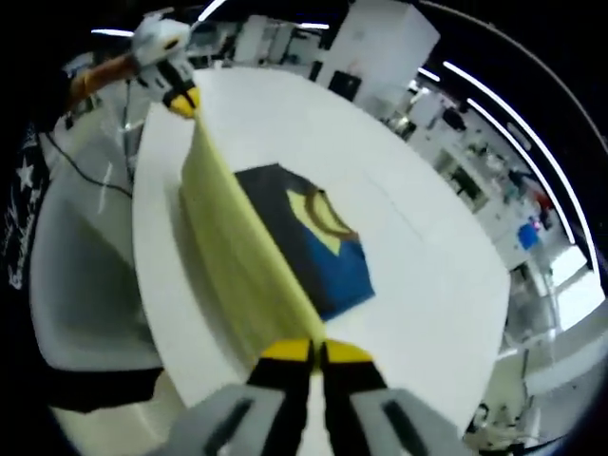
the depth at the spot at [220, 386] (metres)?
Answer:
Roughly 0.17 m.
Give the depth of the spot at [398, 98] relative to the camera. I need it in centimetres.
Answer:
Roughly 187 cm.
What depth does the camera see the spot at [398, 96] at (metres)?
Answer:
Roughly 1.85 m.
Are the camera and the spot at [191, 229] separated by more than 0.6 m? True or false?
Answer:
False.
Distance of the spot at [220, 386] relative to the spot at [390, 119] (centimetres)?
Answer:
Roughly 337 cm.
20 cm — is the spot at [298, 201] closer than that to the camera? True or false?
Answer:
False.
